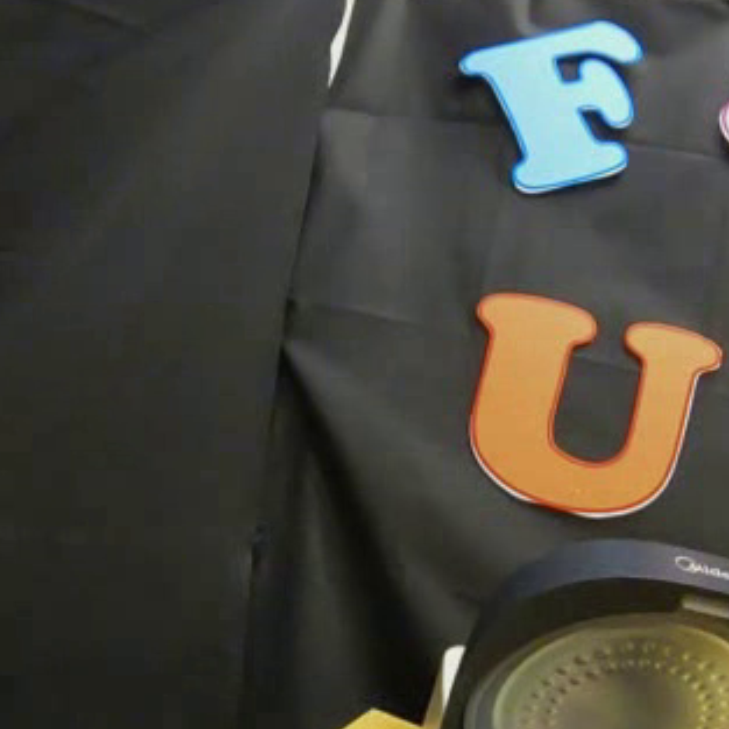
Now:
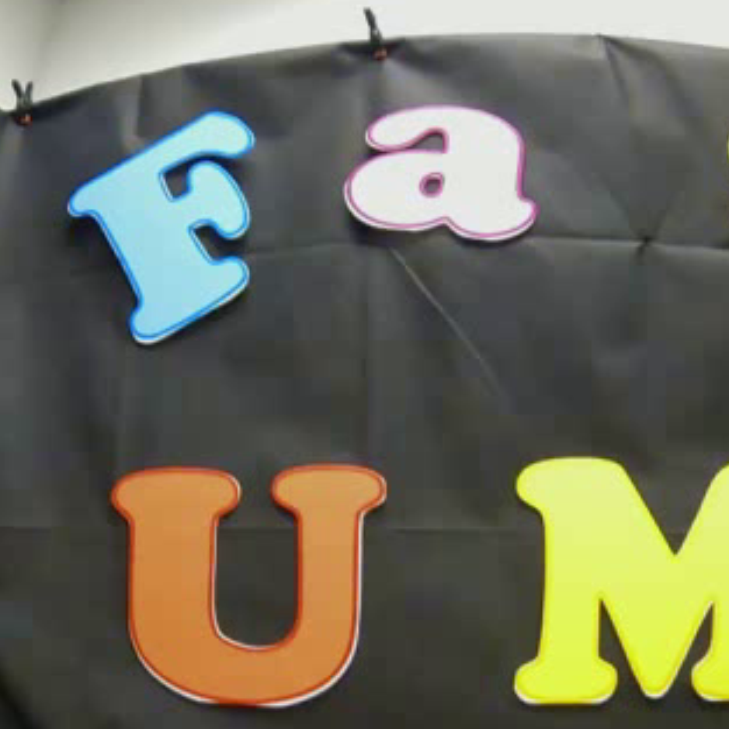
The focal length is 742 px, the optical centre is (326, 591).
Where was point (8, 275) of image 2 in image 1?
[394, 109]
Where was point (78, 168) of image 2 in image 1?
[468, 36]
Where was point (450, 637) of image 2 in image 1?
out of view
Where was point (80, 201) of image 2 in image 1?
[472, 63]
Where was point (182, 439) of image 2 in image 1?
[546, 276]
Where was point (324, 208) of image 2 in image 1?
[698, 124]
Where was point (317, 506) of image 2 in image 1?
[662, 358]
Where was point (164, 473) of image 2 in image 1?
[530, 299]
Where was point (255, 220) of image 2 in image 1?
[636, 117]
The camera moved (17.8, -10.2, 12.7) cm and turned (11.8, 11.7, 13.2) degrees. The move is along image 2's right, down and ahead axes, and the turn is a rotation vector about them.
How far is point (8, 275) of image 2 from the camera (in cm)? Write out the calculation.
Match in image 1: (394, 109)
Lens distortion: too large to triangulate
Depth ~ 83.7 cm
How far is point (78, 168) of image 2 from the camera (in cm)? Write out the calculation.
Match in image 1: (468, 36)
Lens distortion: too large to triangulate
Depth ~ 82.1 cm
